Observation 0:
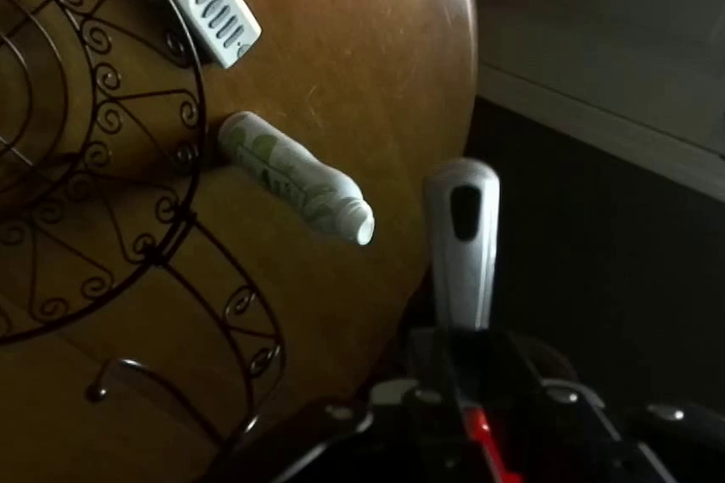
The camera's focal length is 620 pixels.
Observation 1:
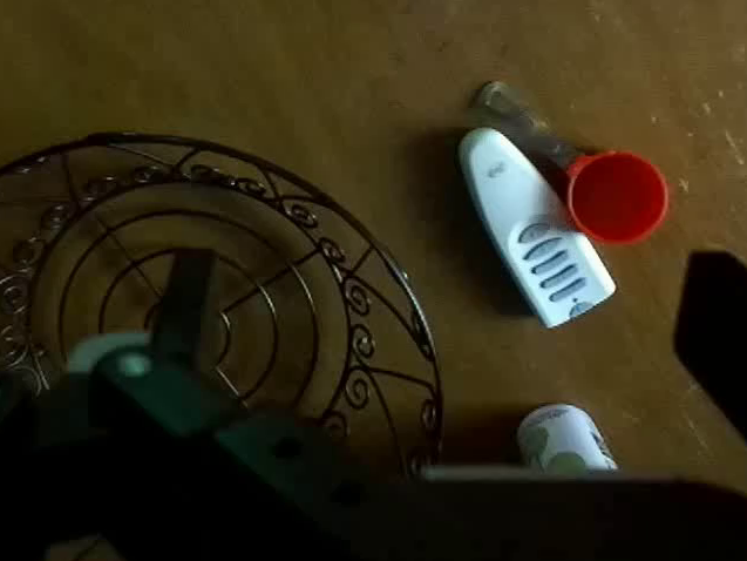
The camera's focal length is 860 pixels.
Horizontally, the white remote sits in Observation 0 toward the left.
